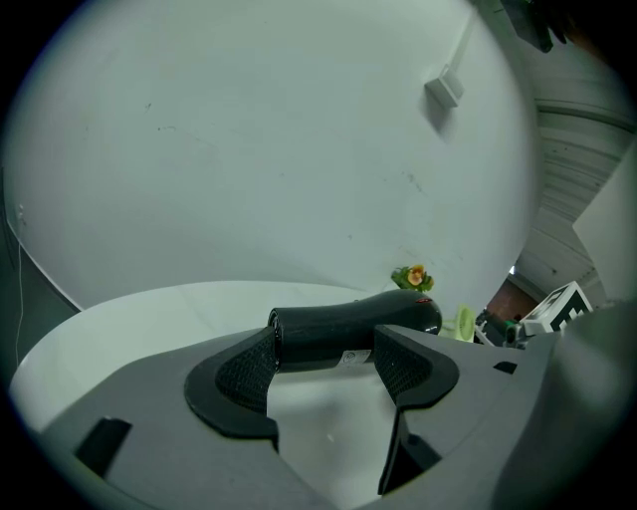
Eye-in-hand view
1. How much further from the lens than the point at column 347, row 332 is the point at column 352, row 191 (cm)?
Approx. 17.3cm.
2. The point at column 442, row 166 or the point at column 268, row 371: which one is farther away from the camera?
The point at column 442, row 166.
3. Guess how far the point at column 203, row 201 is from the lens. Use cm.
Approx. 20.7cm.
4. How far into the scene is the point at column 257, row 382, counting from the camera (cm)?
Approx. 6.2cm.
5. Estimate the distance that separates the point at column 268, row 371 and the point at column 203, row 201. Use cm.
Approx. 26.7cm.
